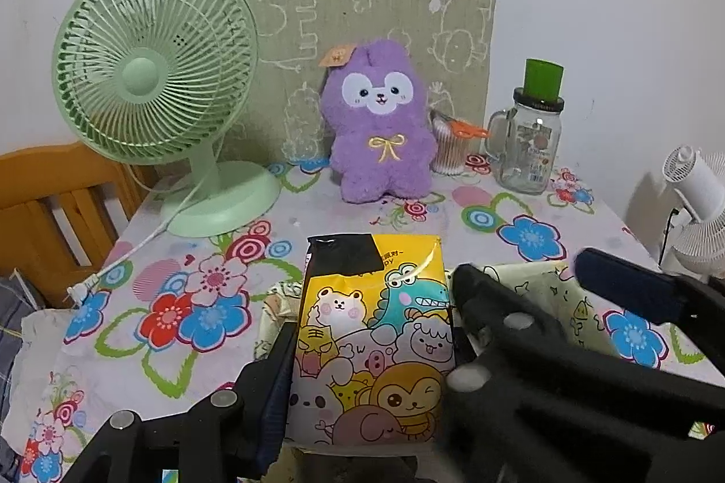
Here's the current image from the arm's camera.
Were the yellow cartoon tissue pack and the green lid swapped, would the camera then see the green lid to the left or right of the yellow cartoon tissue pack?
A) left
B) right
A
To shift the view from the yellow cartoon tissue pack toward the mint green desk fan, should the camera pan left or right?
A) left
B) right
A
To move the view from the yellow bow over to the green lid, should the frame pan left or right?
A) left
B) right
B
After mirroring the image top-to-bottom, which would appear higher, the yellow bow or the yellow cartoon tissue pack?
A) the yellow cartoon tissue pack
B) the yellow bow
A
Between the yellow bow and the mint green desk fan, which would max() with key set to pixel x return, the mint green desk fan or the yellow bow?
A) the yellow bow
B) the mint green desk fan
A
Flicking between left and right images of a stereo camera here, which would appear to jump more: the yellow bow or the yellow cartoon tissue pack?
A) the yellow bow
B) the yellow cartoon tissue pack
B
